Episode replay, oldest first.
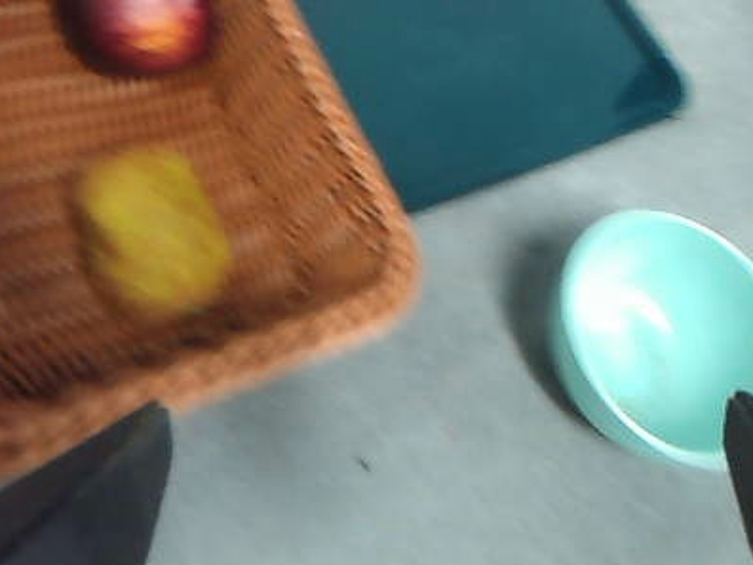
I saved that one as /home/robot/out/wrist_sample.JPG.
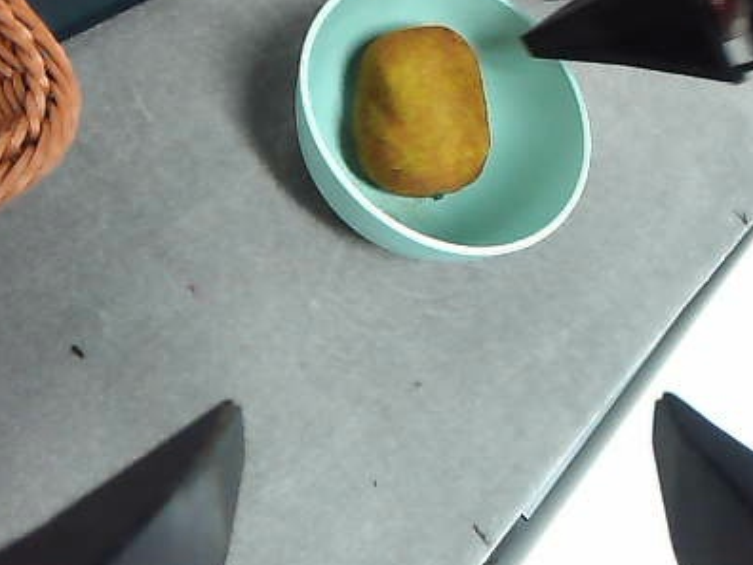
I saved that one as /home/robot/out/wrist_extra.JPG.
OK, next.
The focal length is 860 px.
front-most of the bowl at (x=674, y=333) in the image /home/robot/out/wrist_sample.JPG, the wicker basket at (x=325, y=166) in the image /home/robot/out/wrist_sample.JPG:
wicker basket
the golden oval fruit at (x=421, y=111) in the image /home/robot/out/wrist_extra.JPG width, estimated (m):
0.053
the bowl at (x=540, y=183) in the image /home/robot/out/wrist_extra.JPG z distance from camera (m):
0.355
